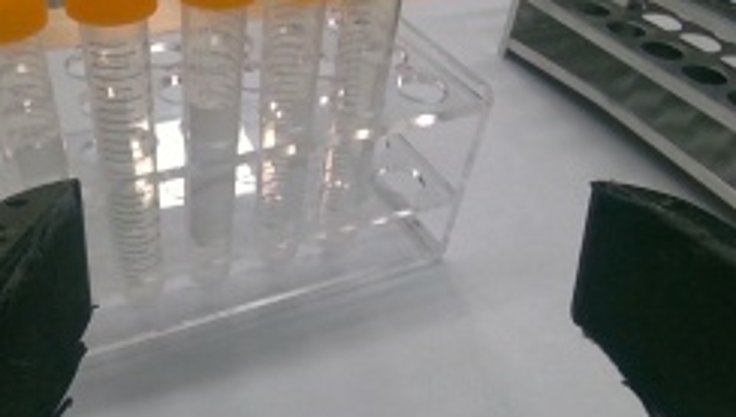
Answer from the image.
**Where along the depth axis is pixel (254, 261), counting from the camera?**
219 millimeters

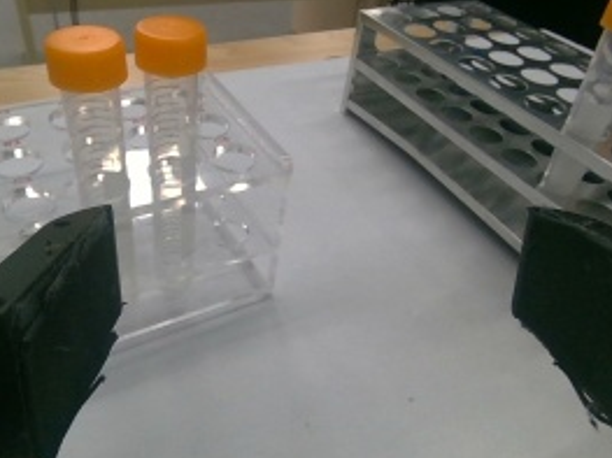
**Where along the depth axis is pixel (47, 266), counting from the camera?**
72 millimeters

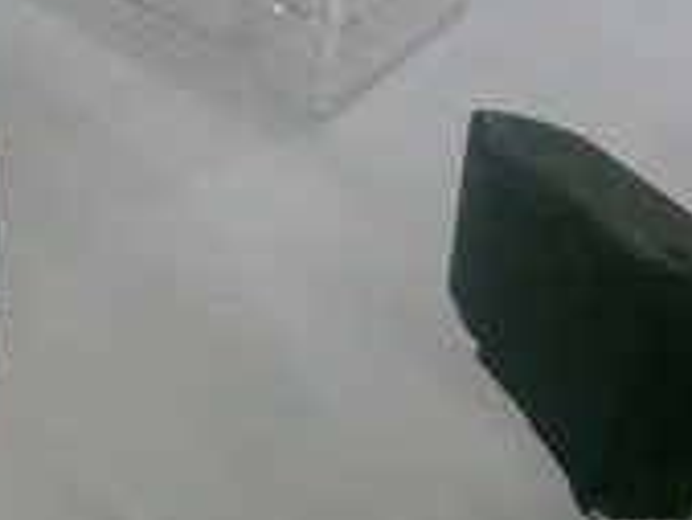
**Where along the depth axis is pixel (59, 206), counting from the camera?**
233 millimeters

